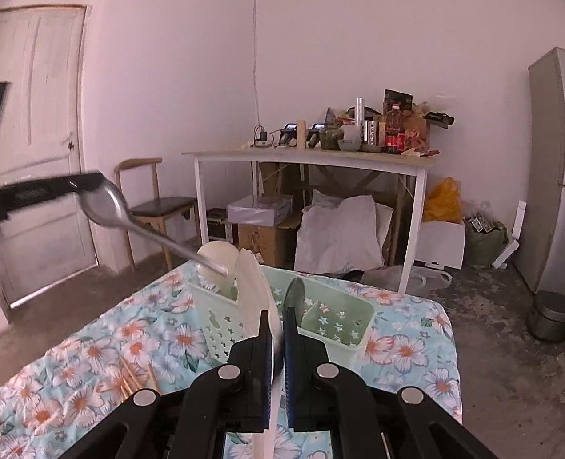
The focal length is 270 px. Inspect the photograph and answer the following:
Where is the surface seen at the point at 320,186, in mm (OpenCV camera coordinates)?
(294, -336, 2086)

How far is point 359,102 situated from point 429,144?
814 millimetres

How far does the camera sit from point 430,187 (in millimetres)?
1874

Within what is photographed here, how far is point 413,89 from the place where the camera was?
1745 mm

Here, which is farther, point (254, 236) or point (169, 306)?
point (254, 236)

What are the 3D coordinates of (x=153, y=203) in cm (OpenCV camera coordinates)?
(-80.4, -17.4, 157.5)

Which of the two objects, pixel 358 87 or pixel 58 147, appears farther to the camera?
pixel 358 87

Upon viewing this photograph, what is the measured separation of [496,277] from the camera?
1466mm

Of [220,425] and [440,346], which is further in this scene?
[440,346]

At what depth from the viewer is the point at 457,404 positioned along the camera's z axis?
0.231 metres

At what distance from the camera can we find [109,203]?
0.766ft

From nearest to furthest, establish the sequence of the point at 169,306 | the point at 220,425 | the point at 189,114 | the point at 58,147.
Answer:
the point at 220,425 < the point at 169,306 < the point at 58,147 < the point at 189,114

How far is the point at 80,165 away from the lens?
1404 millimetres

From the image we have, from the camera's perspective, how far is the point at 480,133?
1.572 metres

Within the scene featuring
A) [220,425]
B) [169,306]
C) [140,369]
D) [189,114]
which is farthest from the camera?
[189,114]

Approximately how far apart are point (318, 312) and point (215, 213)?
1948mm

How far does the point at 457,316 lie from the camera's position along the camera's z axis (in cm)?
113.4

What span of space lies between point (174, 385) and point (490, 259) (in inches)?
82.04

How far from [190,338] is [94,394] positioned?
0.533 ft

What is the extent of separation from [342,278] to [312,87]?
1.662 metres

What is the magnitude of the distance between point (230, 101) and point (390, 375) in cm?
244.7

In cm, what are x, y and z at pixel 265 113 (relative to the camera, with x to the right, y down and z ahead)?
(-16.2, -113.3, 250.5)

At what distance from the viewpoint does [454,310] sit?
1183mm
